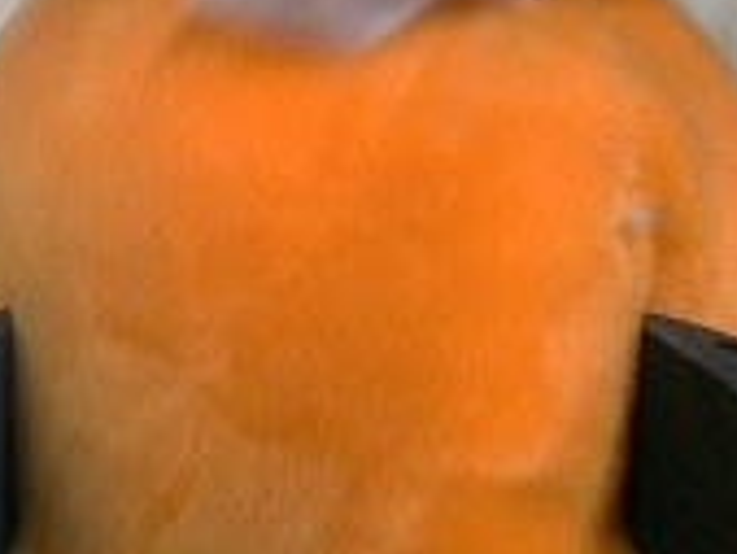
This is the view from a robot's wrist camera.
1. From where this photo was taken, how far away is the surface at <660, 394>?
It's about 8.7 centimeters away.
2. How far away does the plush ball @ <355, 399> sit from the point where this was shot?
I'd estimate 7.6 centimeters.
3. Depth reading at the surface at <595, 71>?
Around 9.4 centimeters.
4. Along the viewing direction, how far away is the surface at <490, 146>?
The surface at <490, 146> sits about 9.5 centimeters away.
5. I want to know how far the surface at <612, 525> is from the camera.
I'd say 8.7 centimeters.
